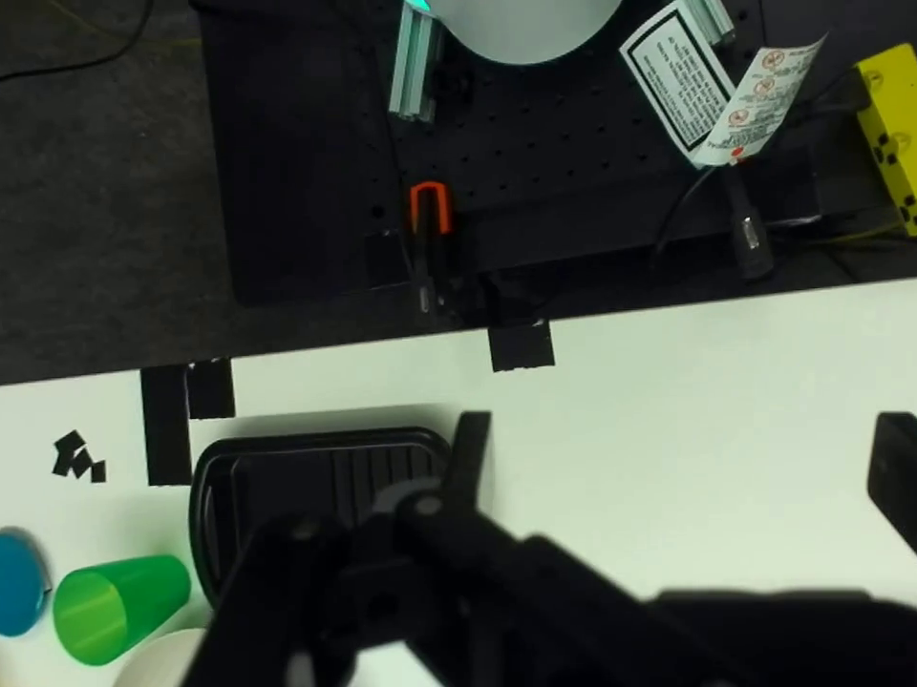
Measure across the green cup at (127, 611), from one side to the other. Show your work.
Physical span ≈ 7.0 cm
Opposite edges: (95, 565), (145, 637)
Span in the image = sqrt((145 - 95)^2 + (637 - 565)^2) = 88 px
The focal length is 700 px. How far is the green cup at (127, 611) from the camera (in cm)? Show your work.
Distance = focal length * physical span / span in the image = 700 * 7.0 / 88 = 55.7 cm
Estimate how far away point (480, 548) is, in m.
0.099
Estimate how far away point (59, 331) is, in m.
1.688
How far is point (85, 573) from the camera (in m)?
0.555
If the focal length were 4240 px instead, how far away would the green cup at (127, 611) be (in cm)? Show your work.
Distance = focal length * physical span / span in the image = 4240 * 7.0 / 88 = 337.3 cm
